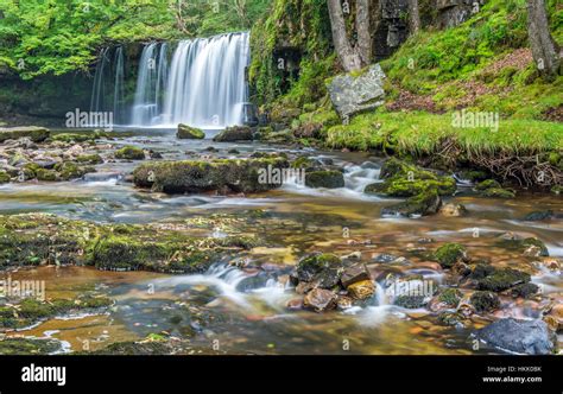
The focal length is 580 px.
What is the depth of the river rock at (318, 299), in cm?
559.0
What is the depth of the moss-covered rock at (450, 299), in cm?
553.5
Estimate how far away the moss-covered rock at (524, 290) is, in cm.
557.4
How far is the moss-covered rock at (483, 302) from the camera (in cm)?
533.2
